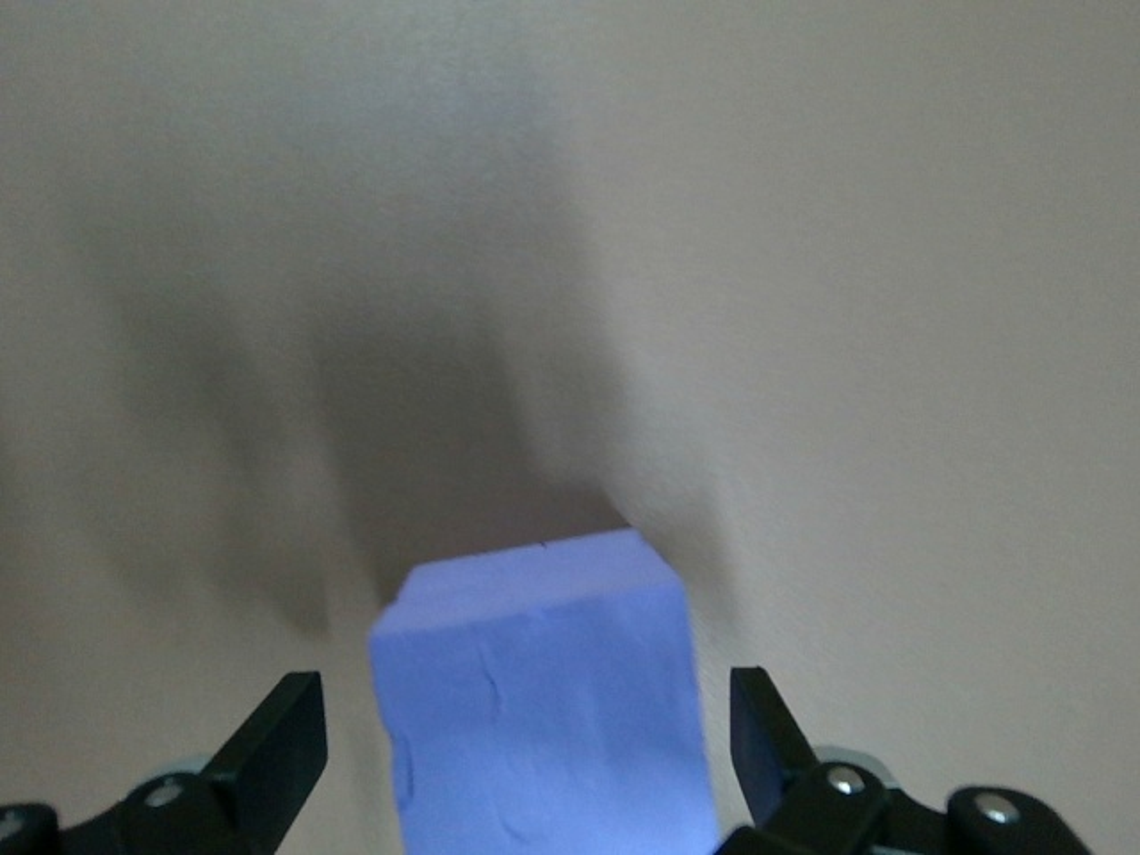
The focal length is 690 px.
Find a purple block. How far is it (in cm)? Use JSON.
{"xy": [537, 684], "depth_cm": 12.7}
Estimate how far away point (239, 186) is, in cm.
17.7
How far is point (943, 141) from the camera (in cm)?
19.2
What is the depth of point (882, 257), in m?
0.191
